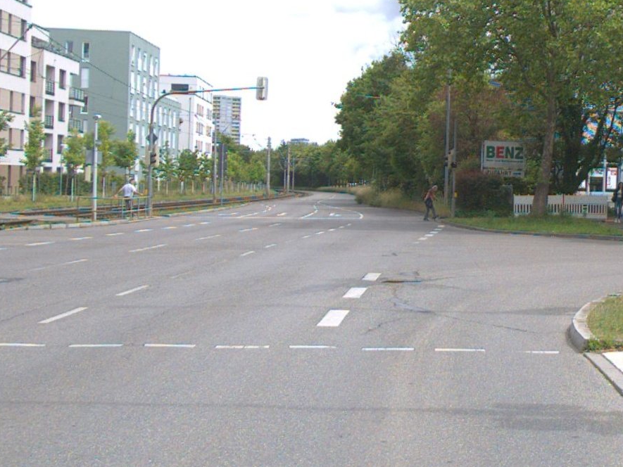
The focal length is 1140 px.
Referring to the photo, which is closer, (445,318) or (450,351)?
(450,351)

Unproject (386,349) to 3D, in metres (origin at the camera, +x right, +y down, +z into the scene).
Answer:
(0.72, 1.07, 10.96)

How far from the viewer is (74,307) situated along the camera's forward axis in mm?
14592

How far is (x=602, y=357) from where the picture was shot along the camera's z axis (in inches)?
402

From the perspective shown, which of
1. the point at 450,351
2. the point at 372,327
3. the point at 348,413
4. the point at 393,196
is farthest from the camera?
the point at 393,196

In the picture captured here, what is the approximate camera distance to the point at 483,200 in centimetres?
5471

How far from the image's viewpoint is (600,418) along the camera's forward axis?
7622mm

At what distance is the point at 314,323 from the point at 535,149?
41.7 meters

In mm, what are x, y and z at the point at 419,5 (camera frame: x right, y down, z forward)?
(3859, -7832, 40524)

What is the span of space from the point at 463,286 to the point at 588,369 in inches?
298

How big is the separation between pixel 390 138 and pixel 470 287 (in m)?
53.5

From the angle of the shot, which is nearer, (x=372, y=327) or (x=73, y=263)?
(x=372, y=327)

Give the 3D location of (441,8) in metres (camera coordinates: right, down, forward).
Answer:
(4.76, -7.86, 41.22)

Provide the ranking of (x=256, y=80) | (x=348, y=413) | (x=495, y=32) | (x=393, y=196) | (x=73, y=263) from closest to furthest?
1. (x=348, y=413)
2. (x=73, y=263)
3. (x=495, y=32)
4. (x=256, y=80)
5. (x=393, y=196)

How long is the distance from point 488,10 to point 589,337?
38.2 meters

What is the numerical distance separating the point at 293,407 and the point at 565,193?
4174 centimetres

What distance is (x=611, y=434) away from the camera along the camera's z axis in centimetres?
713

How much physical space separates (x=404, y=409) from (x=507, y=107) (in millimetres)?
41805

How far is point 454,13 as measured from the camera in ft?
134

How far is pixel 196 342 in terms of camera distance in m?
11.4

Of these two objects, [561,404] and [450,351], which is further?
[450,351]

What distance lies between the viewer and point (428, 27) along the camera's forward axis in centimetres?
4211

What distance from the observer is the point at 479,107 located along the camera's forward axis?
50607 mm
